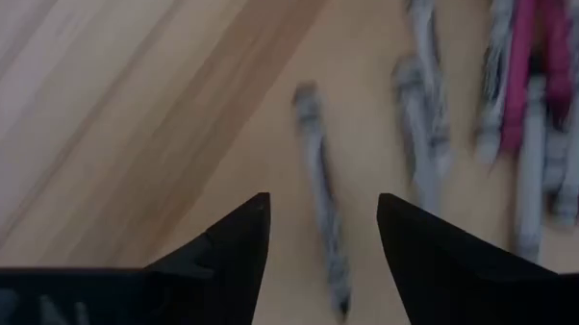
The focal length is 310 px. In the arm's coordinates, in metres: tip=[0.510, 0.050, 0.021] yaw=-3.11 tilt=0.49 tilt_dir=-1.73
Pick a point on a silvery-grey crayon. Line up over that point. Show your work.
Silvery-grey crayon: pixel (320, 210)
Spot straight below the gripper: (320, 207)
Offset right in the image ≈ 0.000 m
Offset up in the image ≈ -0.001 m
Image right, in the arm's axes = (cos(yaw), sin(yaw)) = (cos(-3.11), sin(-3.11)) = (-1.000, -0.032)
Image up, in the arm's axes = (-sin(yaw), cos(yaw)) = (0.032, -1.000)
Move = offset right × image right + offset up × image up = 0.000 × (-1.000, -0.032) + (-0.001) × (0.032, -1.000) = (0.000, 0.001) m
Goal = tip + move = (0.510, 0.050) + (0.000, 0.001) = (0.510, 0.051) m
Distance to move = √(0.000² + 0.001²) = 0.001 m
Lined up before moving (within 0.02 m)? 0.001 < 0.02, so yes
